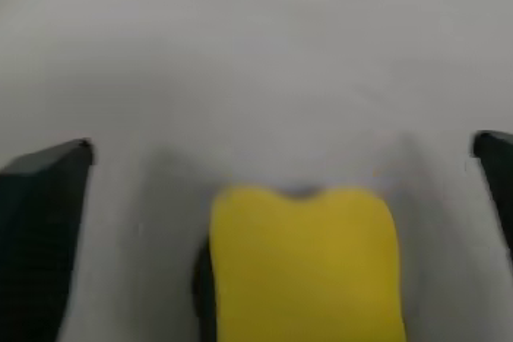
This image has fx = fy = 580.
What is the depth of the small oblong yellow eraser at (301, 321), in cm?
9.7
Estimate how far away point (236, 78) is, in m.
0.124
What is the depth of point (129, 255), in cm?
10.7
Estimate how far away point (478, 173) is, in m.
0.119
